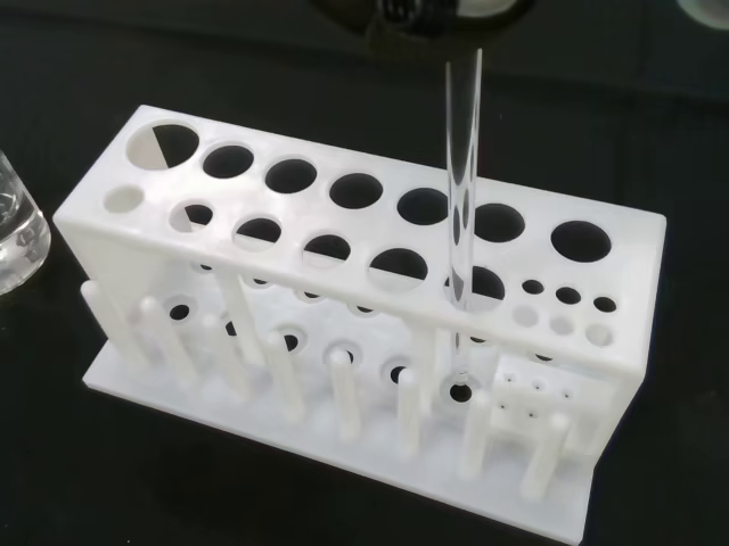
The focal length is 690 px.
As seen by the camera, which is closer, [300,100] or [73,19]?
[300,100]

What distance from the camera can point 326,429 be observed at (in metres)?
0.310

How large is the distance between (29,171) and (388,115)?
221 millimetres

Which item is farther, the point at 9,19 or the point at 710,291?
the point at 9,19

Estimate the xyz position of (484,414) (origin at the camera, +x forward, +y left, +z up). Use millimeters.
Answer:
(252, -42, -51)

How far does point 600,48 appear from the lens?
0.463 metres

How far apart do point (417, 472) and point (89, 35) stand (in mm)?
394

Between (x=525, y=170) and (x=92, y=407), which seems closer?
(x=92, y=407)

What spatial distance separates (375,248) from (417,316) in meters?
0.033

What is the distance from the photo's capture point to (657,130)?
0.415 m

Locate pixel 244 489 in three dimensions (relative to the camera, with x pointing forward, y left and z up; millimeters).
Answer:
(300, 53, -93)

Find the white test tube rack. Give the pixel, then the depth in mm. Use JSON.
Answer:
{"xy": [632, 257], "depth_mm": 252}

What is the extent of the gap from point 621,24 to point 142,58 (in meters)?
0.327

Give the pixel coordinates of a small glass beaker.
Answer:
(18, 232)

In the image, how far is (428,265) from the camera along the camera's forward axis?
0.255m

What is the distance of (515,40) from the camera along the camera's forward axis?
1.548ft

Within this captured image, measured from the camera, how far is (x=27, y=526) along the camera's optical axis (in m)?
0.295

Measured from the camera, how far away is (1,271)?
14.17 inches

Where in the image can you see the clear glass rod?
(461, 181)

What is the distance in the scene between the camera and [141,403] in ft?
1.064
